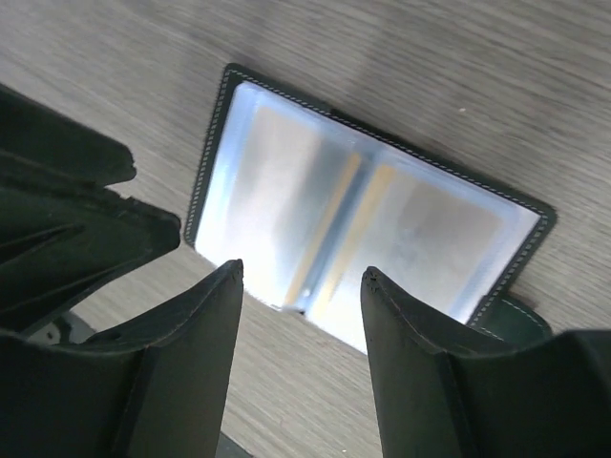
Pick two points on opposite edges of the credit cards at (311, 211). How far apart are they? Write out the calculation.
Physical span ≈ 16.0 cm
Edges: (200, 161), (505, 300)
Span in the image = √((505 - 200)² + (300 - 161)²) = 335 px
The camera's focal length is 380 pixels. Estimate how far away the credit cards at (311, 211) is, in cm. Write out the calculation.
Distance = focal length · physical span / span in the image = 380 · 16.0 / 335 = 18.1 cm
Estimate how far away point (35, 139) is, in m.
0.14
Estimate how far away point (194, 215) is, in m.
0.21
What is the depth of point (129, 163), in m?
0.16
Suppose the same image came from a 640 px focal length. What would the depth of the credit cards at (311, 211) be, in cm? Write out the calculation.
Distance = focal length · physical span / span in the image = 640 · 16.0 / 335 = 30.6 cm
